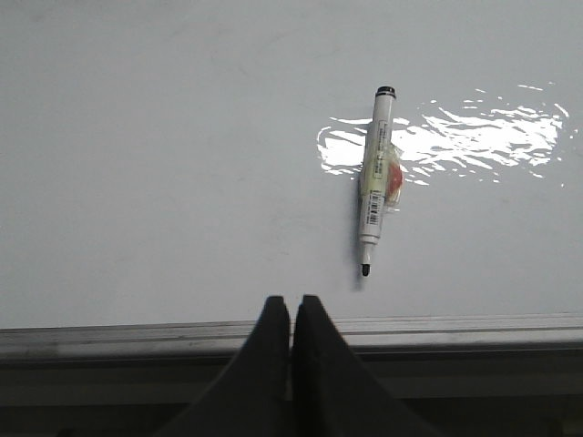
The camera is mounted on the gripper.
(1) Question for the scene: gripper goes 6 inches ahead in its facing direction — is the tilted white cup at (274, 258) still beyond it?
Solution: not in view
